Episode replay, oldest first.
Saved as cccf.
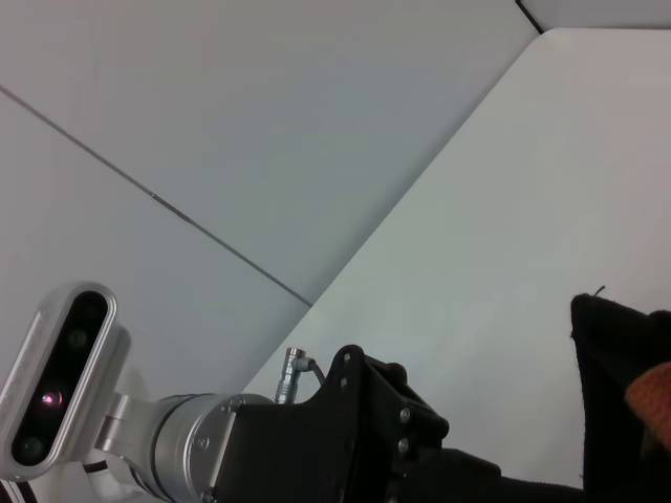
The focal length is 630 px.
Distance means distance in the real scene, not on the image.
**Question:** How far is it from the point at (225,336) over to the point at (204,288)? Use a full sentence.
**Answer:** A straight line from the point at (225,336) to the point at (204,288) would be 6.6cm long.

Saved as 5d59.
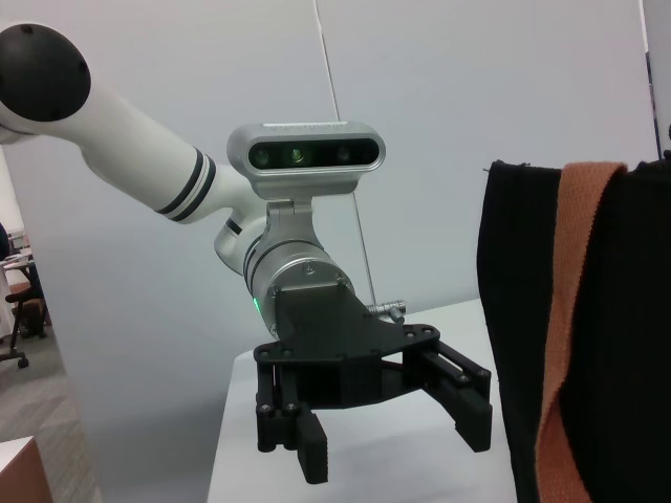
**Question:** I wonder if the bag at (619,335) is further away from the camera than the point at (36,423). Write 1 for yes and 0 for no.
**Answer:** 0

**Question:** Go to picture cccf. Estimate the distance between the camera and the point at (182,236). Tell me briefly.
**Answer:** The point at (182,236) sits 65.9cm from the camera.

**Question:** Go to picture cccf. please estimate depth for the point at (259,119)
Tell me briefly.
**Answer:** The camera is separated from the point at (259,119) by 64.9cm.

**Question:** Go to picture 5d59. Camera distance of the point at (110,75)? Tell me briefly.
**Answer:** Measured from the camera, the point at (110,75) is 74.3cm away.

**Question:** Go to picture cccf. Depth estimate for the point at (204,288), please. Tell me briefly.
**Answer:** The depth of the point at (204,288) is 68.8cm.

